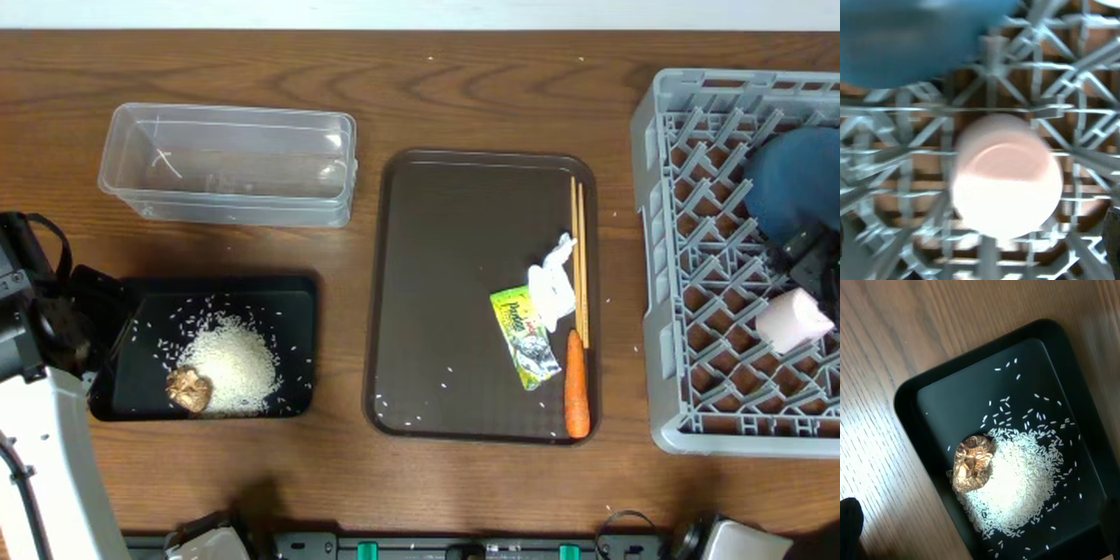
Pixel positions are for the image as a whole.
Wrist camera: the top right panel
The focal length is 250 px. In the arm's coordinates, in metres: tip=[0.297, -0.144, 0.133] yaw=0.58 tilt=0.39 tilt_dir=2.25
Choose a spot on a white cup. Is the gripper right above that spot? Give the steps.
White cup: at (1007, 176)
Going straight down, the gripper lands at: (977, 199)
Gap right in the image ≈ 0.015 m
Gap up in the image ≈ 0.013 m
Image right, in the arm's axes = (cos(yaw), sin(yaw)) = (cos(0.58), sin(0.58)) = (0.836, 0.548)
Image up, in the arm's axes = (-sin(yaw), cos(yaw)) = (-0.548, 0.836)
Move = gap right * image right + gap up * image up = 0.015 * (0.836, 0.548) + 0.013 * (-0.548, 0.836) = (0.005, 0.019) m
Target = tip + move = (0.297, -0.144) + (0.005, 0.019) = (0.302, -0.125) m
Distance to move = sqrt(0.005^2 + 0.019^2) = 0.01965 m
Lined up (within 0.02 m)? 0.01965 < 0.02, so yes
